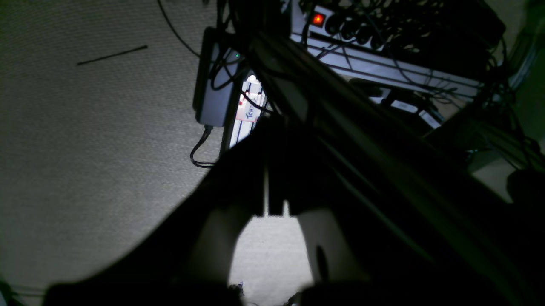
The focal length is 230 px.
pixel (178, 105) depth from viewpoint - 62.0 centimetres
pixel (132, 126) distance to camera - 62.5 centimetres
spatial distance pixel (167, 192) to pixel (179, 50) - 45.3 centimetres
farther from viewpoint pixel (94, 164) vs pixel (87, 72) - pixel (94, 164)
est. distance pixel (103, 138) to pixel (94, 164) - 9.8 centimetres
